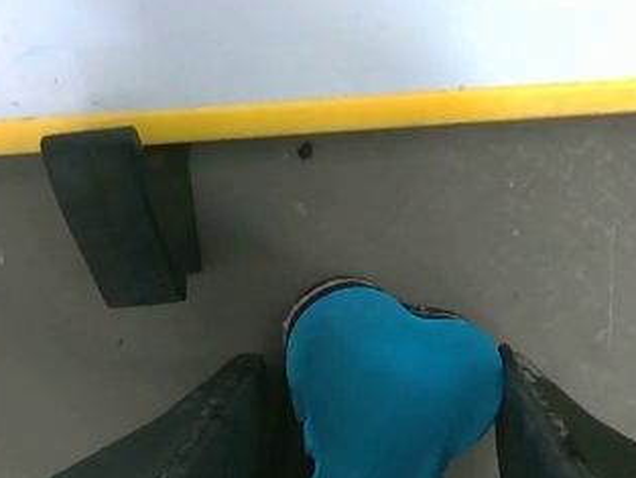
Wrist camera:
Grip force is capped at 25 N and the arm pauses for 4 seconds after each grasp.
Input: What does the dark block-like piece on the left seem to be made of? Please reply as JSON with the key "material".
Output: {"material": "plastic or rubber"}
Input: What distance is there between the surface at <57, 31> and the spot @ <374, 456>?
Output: roughly 8 cm
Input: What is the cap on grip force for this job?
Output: 25 N
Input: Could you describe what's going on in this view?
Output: A gripper's dark fingers reach in from the bottom, around a rounded, bright-coloured object with a dark rim. Behind it is a dull grey surface with small specks and scratches. Along the top, a pale panel has a coloured edge, and a dark block-like piece sits against it on the left.
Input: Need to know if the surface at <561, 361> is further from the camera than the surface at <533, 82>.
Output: yep
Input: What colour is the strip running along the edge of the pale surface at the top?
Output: Yellow
